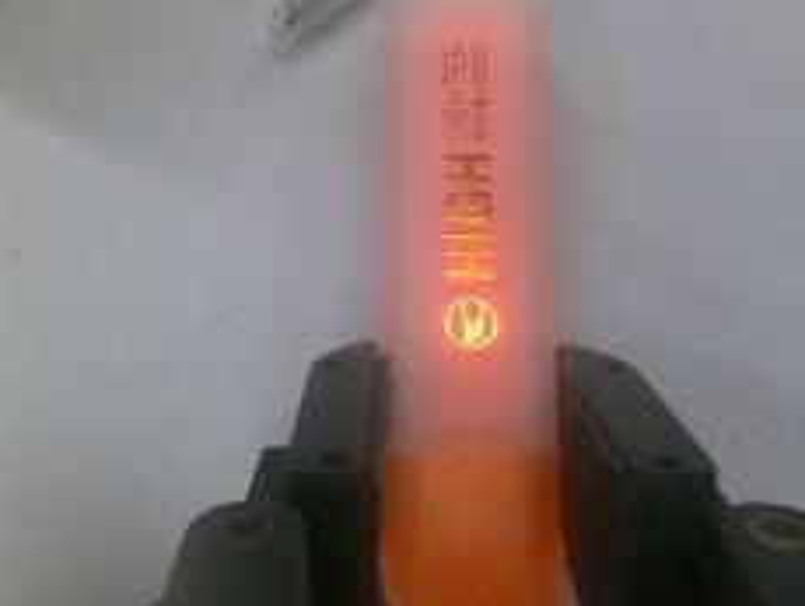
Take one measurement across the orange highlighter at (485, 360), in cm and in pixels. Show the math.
Real size ≈ 1.9 cm
Opposite edges: (390, 360), (551, 360)
Apparent size = 551 − 390 = 161 px
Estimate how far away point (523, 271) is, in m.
0.088
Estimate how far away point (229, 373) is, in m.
0.125
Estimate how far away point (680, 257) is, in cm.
12.7
